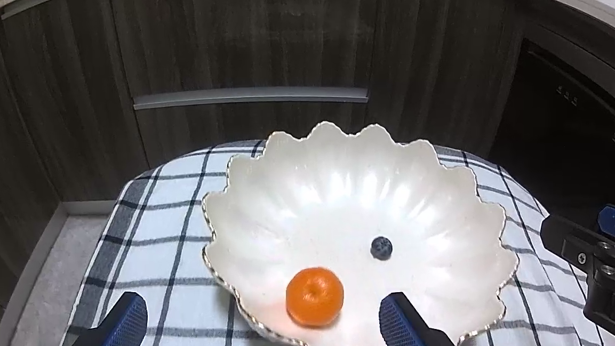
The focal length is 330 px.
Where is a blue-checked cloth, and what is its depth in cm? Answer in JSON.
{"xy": [170, 250], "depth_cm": 32.3}
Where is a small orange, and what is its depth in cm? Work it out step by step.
Location: (315, 296)
Edges: (285, 298), (343, 298)
Apparent size = 343 - 285 = 58 px
Actual size ≈ 4.5 cm
Distance = focal length * actual size / apparent size = 330 * 4.5 / 58 = 25.6 cm
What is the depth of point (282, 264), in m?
0.305
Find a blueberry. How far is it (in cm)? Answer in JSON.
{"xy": [381, 247], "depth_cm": 29.7}
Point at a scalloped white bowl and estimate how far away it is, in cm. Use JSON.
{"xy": [320, 185], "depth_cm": 36.7}
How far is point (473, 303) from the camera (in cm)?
22.7
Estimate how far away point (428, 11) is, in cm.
57.6
